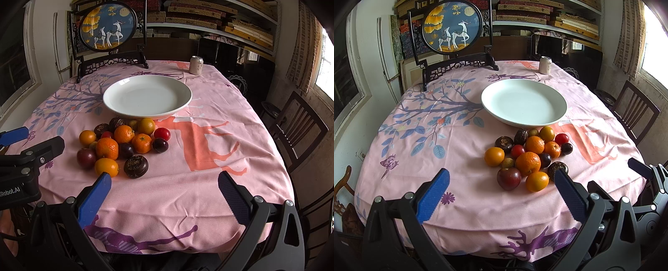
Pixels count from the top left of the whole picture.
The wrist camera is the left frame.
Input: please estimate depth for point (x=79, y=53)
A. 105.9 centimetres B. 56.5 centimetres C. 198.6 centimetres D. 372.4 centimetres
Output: A
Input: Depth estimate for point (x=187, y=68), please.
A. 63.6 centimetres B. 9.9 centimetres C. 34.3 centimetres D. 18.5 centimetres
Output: A
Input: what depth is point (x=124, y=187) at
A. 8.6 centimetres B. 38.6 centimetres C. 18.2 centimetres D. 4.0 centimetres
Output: C
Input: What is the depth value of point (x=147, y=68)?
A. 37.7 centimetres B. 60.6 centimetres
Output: B
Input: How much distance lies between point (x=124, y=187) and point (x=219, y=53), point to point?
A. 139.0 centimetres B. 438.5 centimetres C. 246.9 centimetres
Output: A
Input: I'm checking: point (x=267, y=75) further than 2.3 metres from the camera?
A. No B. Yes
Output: A
